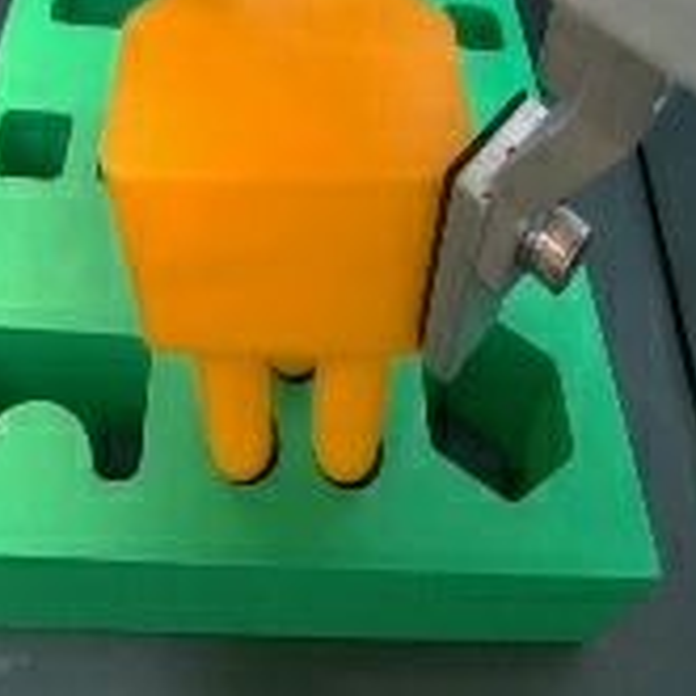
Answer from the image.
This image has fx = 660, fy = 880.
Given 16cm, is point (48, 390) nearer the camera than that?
no
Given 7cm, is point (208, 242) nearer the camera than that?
no
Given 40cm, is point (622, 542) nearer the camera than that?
yes
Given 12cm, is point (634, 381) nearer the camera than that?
no
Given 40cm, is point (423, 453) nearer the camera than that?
yes
